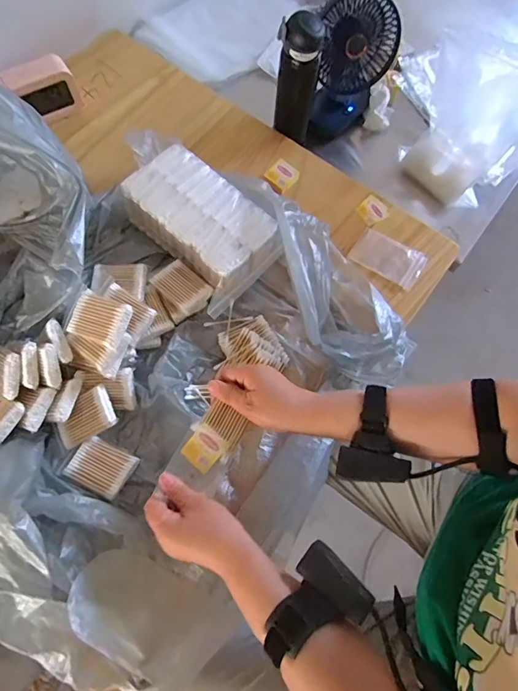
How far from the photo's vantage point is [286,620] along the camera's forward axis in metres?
0.37

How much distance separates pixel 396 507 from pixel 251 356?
0.29 meters

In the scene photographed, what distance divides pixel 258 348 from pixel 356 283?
17.8cm

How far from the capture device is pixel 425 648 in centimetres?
42.4

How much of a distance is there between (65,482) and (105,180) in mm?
511

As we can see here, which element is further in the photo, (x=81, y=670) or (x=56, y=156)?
(x=56, y=156)

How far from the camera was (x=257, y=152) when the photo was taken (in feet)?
2.45

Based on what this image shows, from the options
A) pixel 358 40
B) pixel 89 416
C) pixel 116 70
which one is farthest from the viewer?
pixel 116 70

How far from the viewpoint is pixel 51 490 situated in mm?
522

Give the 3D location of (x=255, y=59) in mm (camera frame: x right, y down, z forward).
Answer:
(-7, -589, 890)

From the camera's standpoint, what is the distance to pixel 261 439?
1.867ft

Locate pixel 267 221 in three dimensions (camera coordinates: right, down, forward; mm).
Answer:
(13, -176, 613)

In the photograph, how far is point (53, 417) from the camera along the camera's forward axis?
532 mm

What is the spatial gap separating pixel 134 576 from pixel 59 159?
53.1 cm

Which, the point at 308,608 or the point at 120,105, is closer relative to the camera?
the point at 308,608

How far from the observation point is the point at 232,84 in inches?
34.81

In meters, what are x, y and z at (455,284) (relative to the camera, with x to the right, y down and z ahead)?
(0.576, -0.179, 1.265)

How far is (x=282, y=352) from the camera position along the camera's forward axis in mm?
613

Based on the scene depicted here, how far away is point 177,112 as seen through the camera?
2.578 feet

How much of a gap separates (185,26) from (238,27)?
113mm

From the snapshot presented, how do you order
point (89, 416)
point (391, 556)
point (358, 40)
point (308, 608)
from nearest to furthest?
point (308, 608)
point (89, 416)
point (358, 40)
point (391, 556)

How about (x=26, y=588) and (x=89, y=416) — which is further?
(x=89, y=416)

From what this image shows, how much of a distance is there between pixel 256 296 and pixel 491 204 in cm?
50.0
